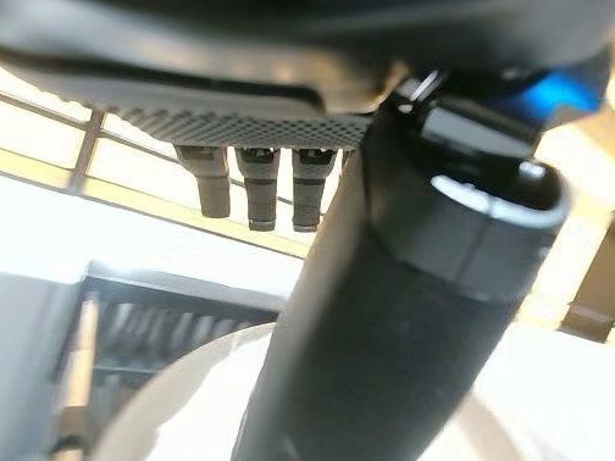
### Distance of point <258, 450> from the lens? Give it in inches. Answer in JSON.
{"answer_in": 3.1}

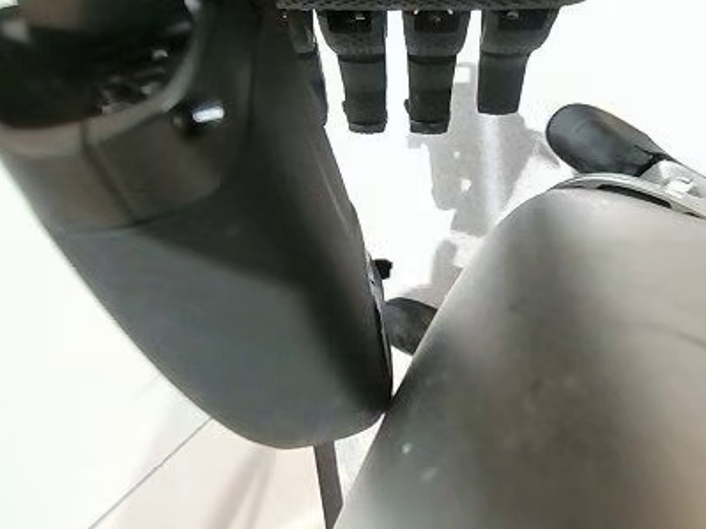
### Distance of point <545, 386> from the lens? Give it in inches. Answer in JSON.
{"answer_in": 2.8}

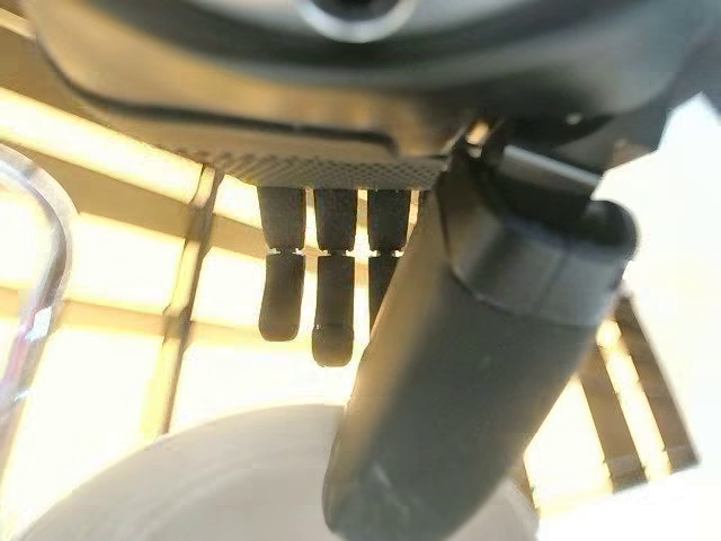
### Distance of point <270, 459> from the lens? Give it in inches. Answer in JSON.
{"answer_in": 6.1}

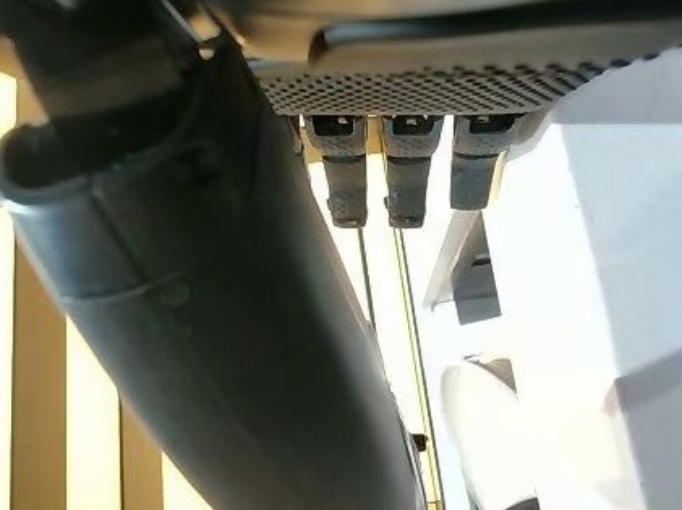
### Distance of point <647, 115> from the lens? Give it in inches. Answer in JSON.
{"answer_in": 5.1}

